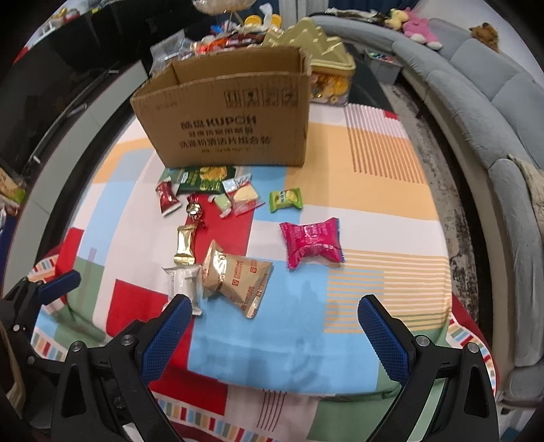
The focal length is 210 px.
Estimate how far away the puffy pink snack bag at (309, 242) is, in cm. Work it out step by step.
True span ~ 6.2 cm
Endpoints: (286, 245), (339, 239)
Span in pixels = sqrt((339 - 286)**2 + (245 - 239)**2) = 53 px
Depth = focal length * true span / span in pixels = 210 * 6.2 / 53 = 24.6 cm
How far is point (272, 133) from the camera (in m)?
0.24
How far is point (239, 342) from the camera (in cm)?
21.1
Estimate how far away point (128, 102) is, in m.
1.04
